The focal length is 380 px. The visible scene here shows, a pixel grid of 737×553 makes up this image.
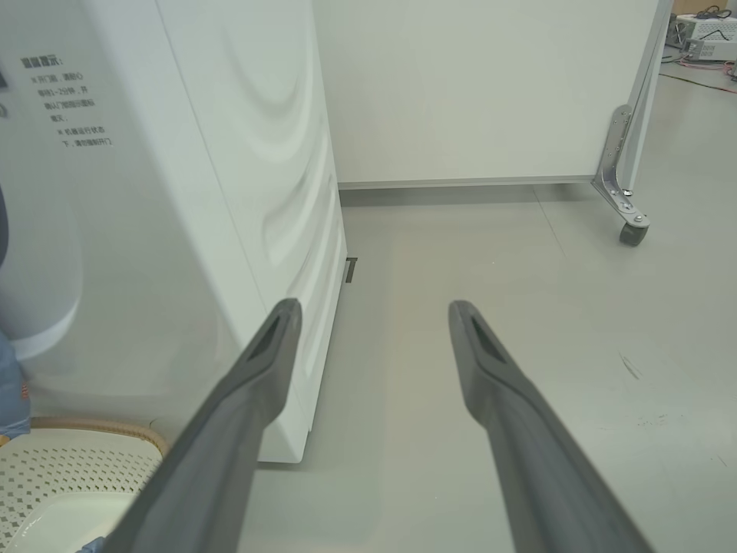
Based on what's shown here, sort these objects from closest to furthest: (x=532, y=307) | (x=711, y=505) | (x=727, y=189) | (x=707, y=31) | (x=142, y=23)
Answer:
(x=142, y=23) → (x=711, y=505) → (x=532, y=307) → (x=727, y=189) → (x=707, y=31)

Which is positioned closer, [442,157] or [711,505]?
[711,505]

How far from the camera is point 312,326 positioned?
515 millimetres

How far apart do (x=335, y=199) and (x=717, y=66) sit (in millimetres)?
2289

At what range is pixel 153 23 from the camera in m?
0.191

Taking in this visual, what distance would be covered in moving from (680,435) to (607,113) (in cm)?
62.5

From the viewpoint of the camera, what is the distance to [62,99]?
0.585 ft

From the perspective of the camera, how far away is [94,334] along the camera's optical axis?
298mm

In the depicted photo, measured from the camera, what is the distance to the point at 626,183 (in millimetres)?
870

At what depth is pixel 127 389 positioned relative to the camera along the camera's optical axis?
349mm

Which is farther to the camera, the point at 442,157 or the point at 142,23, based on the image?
the point at 442,157

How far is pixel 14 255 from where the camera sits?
0.274m

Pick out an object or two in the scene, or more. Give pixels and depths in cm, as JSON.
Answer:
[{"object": "caster", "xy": [633, 232], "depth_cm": 75.8}]

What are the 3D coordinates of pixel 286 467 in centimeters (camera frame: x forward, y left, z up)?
(47.3, 10.4, -24.1)

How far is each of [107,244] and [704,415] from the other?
687mm

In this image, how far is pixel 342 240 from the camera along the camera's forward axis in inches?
29.46

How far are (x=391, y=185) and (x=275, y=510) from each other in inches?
27.39

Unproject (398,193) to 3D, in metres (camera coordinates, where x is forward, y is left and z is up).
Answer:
(1.013, -0.079, 0.224)
